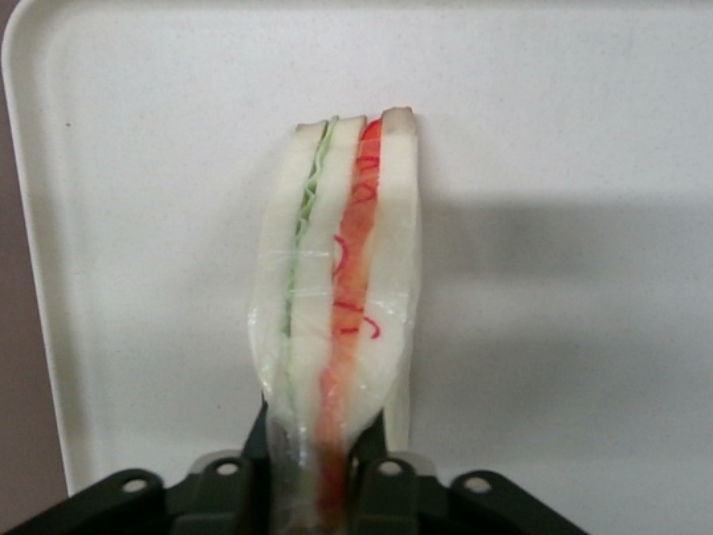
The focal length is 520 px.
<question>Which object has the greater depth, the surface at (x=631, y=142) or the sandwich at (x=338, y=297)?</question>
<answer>The surface at (x=631, y=142)</answer>
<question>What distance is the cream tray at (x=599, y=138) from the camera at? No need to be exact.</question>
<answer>Approximately 19 cm</answer>
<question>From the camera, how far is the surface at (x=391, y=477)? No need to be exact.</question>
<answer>Approximately 11 cm</answer>
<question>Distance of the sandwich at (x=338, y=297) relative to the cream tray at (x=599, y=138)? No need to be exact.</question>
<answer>Approximately 12 cm</answer>
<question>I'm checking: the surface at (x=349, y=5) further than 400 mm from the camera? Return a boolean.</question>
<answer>False</answer>
